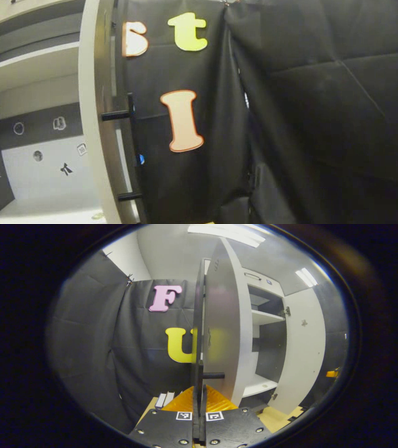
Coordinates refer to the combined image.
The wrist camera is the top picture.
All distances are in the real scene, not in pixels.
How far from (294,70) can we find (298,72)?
27 mm

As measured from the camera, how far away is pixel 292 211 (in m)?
0.814

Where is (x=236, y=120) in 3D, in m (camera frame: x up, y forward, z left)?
(-0.043, 1.067, -0.185)

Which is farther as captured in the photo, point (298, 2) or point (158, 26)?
point (158, 26)

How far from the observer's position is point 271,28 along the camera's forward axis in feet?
2.721

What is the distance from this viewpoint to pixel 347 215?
0.520 m

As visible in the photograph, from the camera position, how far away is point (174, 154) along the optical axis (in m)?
0.954

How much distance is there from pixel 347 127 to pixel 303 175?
12.05 inches

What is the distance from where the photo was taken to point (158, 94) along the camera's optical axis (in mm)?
956

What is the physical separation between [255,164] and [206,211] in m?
0.375

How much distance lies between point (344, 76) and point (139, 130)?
797 millimetres

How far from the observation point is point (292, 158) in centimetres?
79.6

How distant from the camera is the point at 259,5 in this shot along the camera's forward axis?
35.00 inches

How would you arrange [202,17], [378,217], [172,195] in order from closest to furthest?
[378,217] → [172,195] → [202,17]

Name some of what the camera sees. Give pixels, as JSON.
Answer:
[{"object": "cabinet", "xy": [29, 68]}]

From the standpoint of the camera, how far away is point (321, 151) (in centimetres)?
65.2

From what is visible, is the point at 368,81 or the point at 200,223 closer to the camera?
the point at 368,81

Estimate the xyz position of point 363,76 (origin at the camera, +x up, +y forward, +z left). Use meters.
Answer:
(0.142, 0.478, -0.451)
